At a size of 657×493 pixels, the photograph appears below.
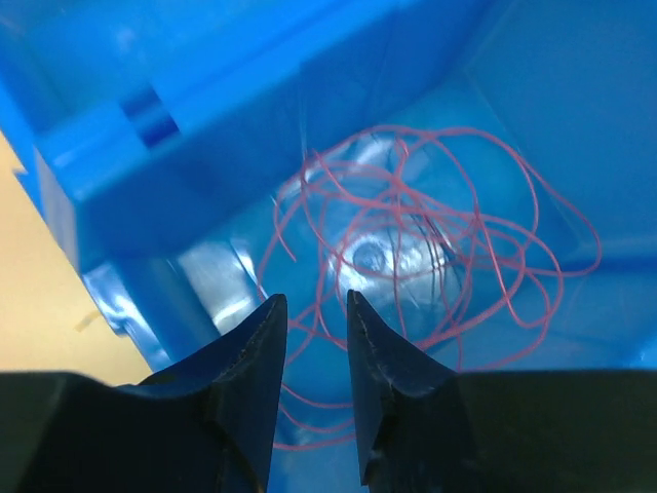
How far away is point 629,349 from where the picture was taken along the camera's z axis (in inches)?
5.19

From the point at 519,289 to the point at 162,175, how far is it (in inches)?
7.54

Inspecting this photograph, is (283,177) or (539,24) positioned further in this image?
(283,177)

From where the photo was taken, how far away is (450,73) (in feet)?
0.756

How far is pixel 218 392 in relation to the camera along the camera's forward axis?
0.206 feet

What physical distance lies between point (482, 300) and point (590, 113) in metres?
0.106

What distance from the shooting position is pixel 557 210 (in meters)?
0.233

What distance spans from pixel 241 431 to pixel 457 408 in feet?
0.172

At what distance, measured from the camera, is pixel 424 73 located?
0.674 ft

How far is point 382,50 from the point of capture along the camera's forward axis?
15.1 cm

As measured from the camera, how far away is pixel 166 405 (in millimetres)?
44

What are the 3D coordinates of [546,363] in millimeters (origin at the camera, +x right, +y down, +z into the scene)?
(79, 42, 147)

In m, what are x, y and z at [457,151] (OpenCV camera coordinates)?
(0.074, -0.057, 0.235)

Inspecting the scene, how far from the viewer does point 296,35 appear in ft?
0.406

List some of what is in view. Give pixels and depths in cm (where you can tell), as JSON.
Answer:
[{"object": "blue bin", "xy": [205, 103], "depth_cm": 12.0}, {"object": "red wires", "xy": [411, 236]}]

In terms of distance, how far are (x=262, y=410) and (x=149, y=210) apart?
9.3 centimetres

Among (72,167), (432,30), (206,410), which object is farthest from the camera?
(432,30)

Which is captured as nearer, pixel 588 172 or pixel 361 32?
pixel 361 32
